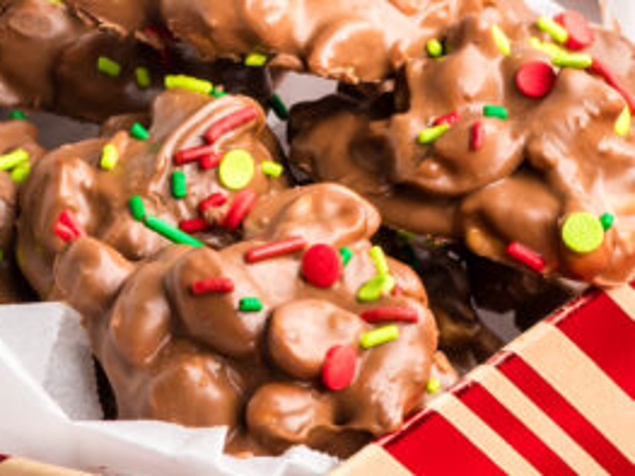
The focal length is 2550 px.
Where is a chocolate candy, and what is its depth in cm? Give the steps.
Location: (261, 329)
Edges: (73, 305), (435, 339)
Size in the image = √((435 − 73)² + (339 − 305)²) = 364 px
Real size ≈ 4.9 cm
Distance = focal length × real size / size in the image = 2550 × 4.9 / 364 = 34.3 cm
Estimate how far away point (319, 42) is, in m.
0.364
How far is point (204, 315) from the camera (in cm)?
34.0
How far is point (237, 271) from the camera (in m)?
0.344
